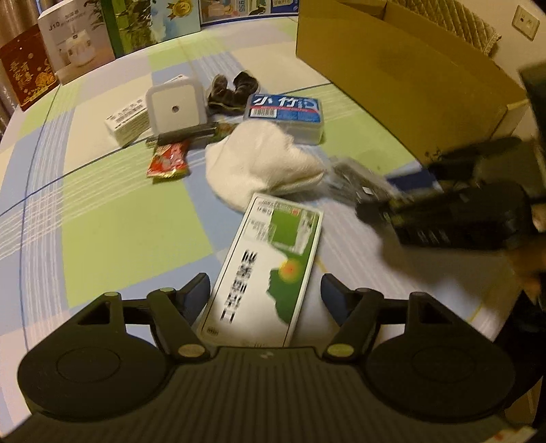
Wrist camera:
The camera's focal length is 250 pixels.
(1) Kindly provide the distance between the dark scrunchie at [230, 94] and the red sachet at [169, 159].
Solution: 11.0 centimetres
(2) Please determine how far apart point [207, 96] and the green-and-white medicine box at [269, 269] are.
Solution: 24.8 centimetres
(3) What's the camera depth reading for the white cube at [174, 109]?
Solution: 25.1 centimetres
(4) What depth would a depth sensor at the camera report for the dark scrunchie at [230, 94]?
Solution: 27.3 centimetres
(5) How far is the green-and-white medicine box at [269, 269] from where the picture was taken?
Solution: 16.4 centimetres
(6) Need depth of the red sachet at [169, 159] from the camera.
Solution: 23.5 centimetres
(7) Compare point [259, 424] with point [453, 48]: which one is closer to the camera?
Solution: point [259, 424]
